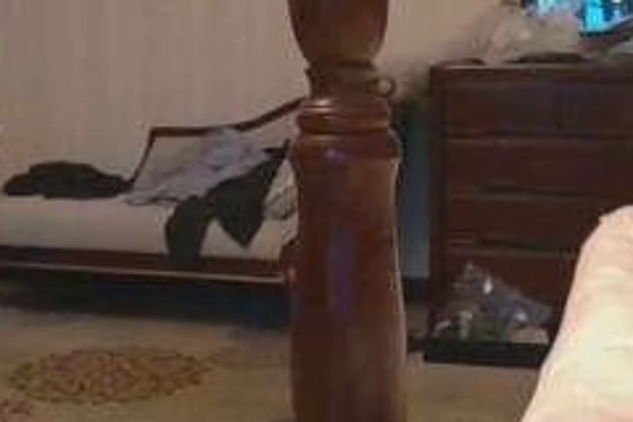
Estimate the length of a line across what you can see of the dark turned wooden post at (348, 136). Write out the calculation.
Actual size: about 7.6 cm
Opposite edges: (296, 138), (391, 136)
Size in pixels = sqrt((391 - 296)^2 + (138 - 136)^2) = 95 px
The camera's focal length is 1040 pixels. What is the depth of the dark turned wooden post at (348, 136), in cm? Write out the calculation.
Distance = focal length * actual size / size in pixels = 1040 * 7.6 / 95 = 83.2 cm
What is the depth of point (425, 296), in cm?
382.6
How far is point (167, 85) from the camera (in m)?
4.15
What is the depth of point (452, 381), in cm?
304.3
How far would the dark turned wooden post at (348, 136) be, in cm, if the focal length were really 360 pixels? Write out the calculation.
Distance = focal length * actual size / size in pixels = 360 * 7.6 / 95 = 28.8 cm
